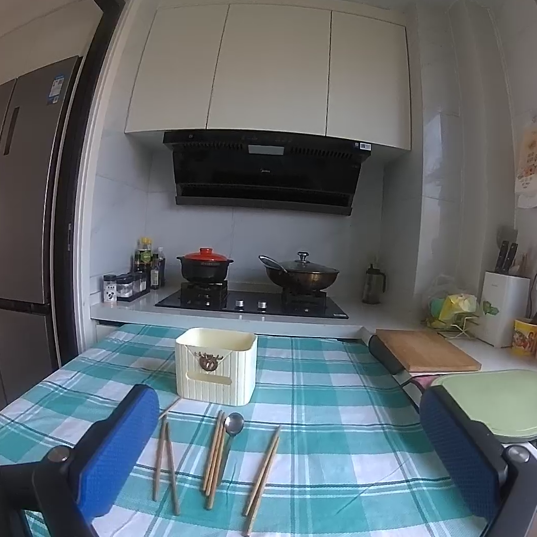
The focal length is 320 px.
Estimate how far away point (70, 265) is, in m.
0.953
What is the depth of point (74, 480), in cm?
5.9
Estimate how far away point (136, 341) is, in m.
0.921
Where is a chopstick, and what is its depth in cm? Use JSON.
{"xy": [249, 527], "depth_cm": 30.7}
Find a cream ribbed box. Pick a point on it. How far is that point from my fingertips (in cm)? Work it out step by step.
Where the fingertips would meet: pixel (290, 379), depth ≈ 12.9 cm
Cream ribbed box: pixel (215, 362), depth ≈ 60.8 cm
Ahead = object depth − fingertip depth = 60.8 − 12.9 = 47.9 cm
Right of the fingertips ≈ -14.6 cm
Down from the fingertips ≈ 10.4 cm
Distance = √(ahead² + right² + down²) = √(47.9² + (-14.6)² + 10.4²) = 51.1 cm
